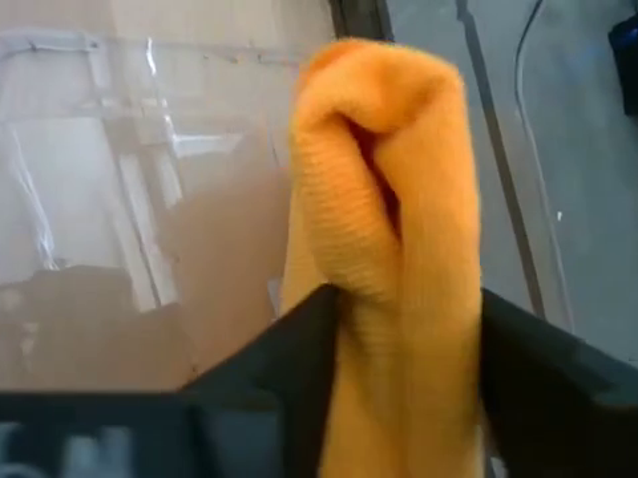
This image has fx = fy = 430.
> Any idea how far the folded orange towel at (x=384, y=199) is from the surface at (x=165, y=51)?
5.1 inches
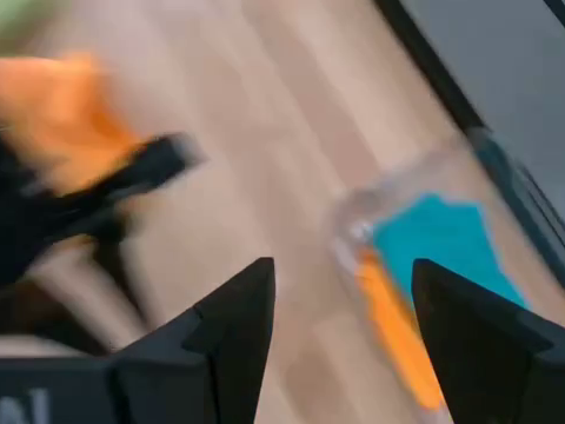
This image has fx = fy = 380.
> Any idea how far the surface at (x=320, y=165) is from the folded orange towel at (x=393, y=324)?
6.6 inches
